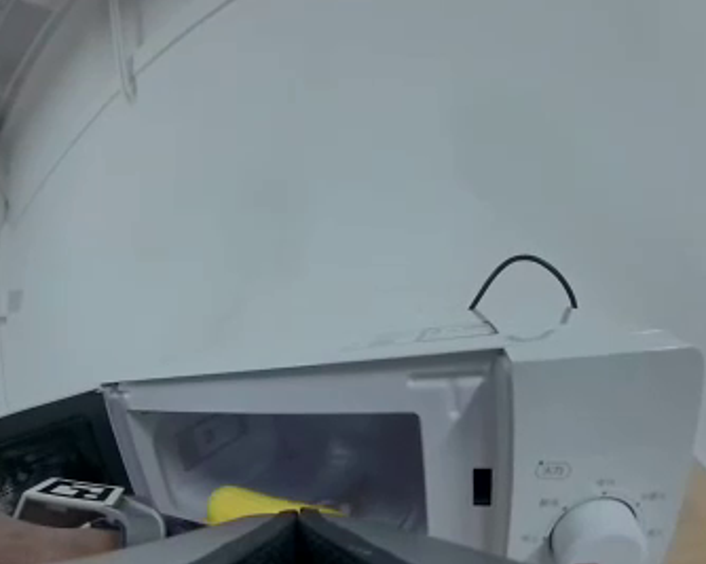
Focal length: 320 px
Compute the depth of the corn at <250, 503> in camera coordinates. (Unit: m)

0.238 m.

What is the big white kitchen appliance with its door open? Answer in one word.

Microwave

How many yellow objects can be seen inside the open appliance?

There is one yellow object inside it.

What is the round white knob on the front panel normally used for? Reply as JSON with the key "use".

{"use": "adjusting a setting on the appliance"}

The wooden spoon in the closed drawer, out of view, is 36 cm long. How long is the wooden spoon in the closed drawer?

The wooden spoon is 36 cm long.

